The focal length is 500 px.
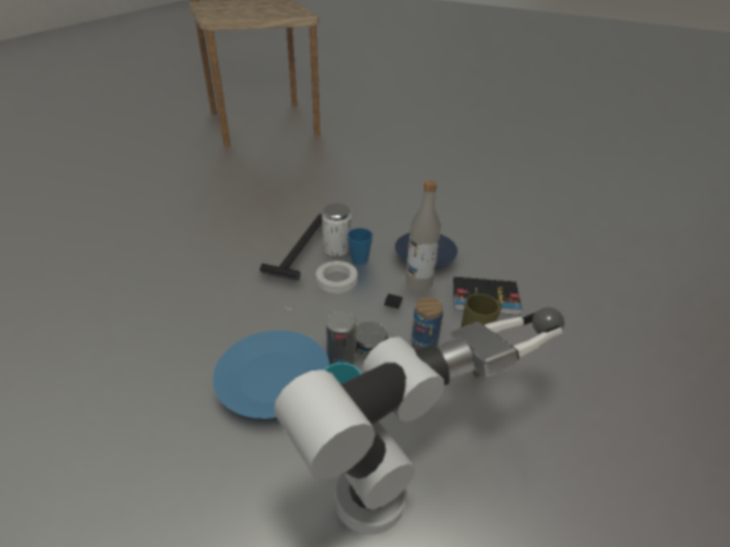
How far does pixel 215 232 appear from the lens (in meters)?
1.543

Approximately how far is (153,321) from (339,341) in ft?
1.618

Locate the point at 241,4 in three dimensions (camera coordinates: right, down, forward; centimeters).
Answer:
(-49.5, -108.4, 203.1)

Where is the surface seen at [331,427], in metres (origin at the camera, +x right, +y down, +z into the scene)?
(-0.040, 0.187, 0.608)

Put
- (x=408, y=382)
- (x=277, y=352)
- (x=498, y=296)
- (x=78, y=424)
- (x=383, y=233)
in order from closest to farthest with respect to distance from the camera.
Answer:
1. (x=408, y=382)
2. (x=78, y=424)
3. (x=277, y=352)
4. (x=498, y=296)
5. (x=383, y=233)

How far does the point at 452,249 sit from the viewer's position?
1.472 meters

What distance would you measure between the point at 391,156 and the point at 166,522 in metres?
1.529

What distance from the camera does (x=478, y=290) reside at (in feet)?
4.308

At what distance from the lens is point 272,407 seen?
3.347 feet

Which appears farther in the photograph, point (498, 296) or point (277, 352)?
point (498, 296)

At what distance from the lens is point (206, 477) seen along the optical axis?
0.907 m

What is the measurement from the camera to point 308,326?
122.3 cm

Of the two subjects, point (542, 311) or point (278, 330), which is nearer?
point (542, 311)

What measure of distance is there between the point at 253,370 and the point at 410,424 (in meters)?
0.363

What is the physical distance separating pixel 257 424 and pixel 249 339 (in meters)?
0.222

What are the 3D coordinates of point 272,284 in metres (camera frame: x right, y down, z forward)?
(-0.249, 0.029, 1.350)

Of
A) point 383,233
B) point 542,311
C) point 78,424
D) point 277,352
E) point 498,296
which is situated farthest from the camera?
point 383,233

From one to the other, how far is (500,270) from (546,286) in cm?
13.4

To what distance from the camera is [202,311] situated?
1.257m

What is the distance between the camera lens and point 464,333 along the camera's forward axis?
0.897 metres

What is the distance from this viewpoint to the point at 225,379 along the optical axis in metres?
1.070

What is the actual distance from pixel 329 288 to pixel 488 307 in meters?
0.414

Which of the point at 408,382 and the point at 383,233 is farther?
the point at 383,233
